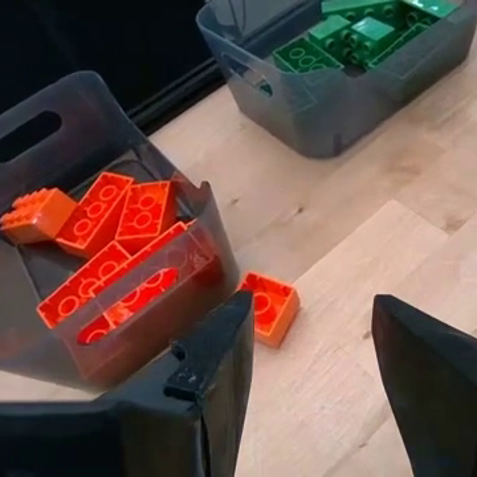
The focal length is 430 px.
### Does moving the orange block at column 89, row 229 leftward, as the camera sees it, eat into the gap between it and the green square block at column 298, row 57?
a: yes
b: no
b: no

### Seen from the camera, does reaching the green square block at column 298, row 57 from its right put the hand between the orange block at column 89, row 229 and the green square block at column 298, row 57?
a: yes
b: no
b: no

